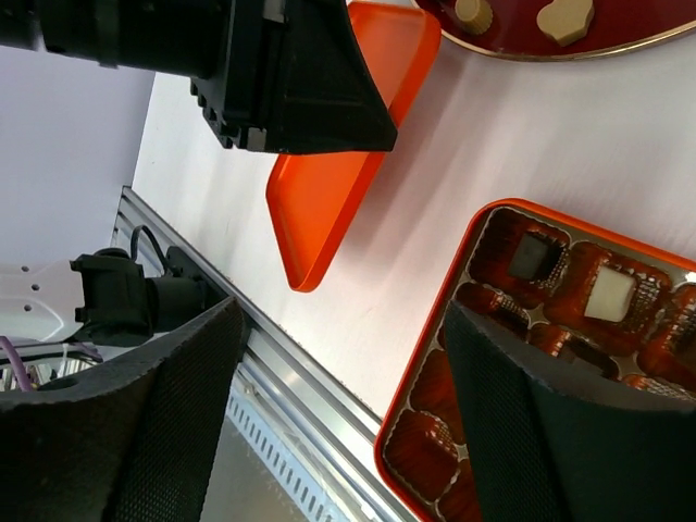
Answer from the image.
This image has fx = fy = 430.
### The orange-red lid - right of the hand or not?
no

### How much approach distance remains between the fingertips and the orange-red lid?
16.7cm

